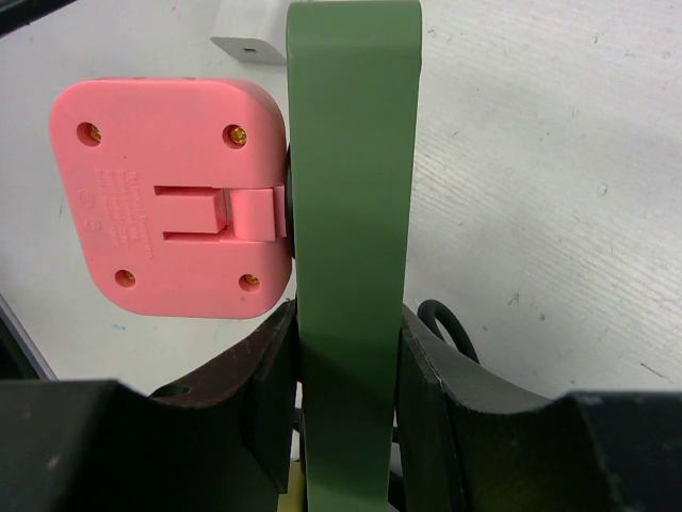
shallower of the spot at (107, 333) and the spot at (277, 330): The spot at (277, 330).
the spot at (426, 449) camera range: 78 millimeters.
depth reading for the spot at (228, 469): 62 millimeters.
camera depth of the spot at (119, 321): 334 millimeters.
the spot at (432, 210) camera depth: 229 millimeters.
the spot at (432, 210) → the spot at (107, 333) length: 280 millimeters.
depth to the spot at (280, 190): 105 millimeters.
